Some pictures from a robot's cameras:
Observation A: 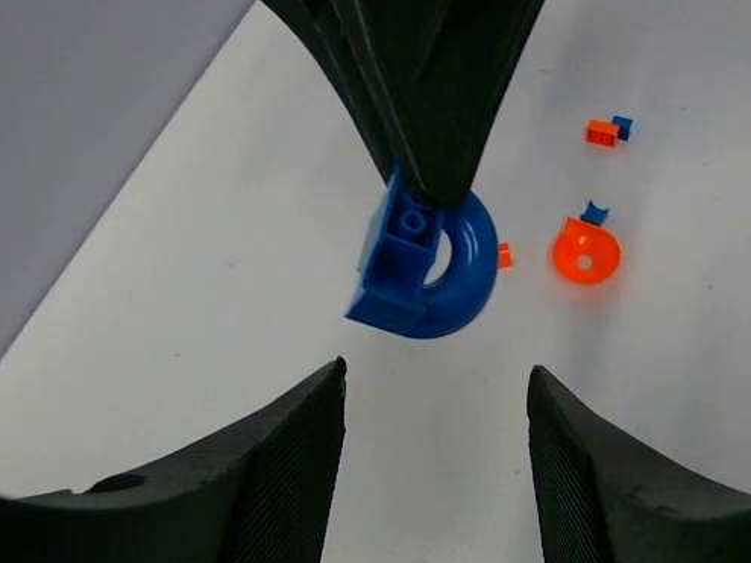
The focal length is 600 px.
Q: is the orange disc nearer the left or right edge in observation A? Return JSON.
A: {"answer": "right"}
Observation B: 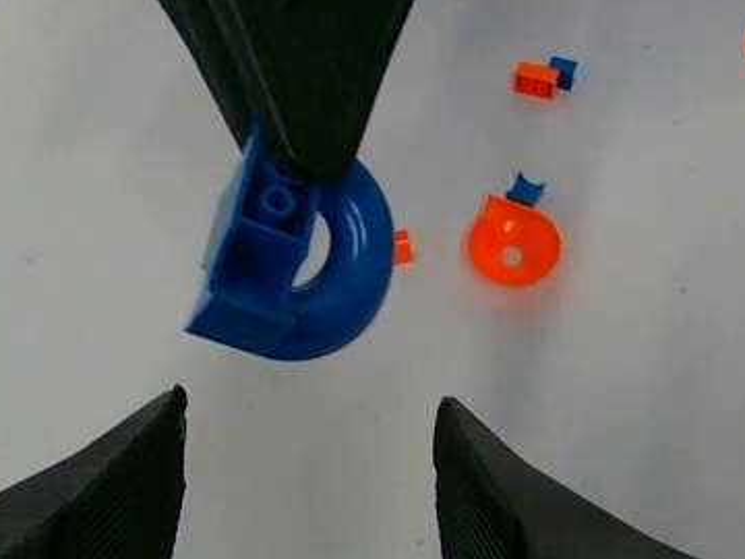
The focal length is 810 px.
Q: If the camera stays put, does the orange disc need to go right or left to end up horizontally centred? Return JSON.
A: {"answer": "left"}
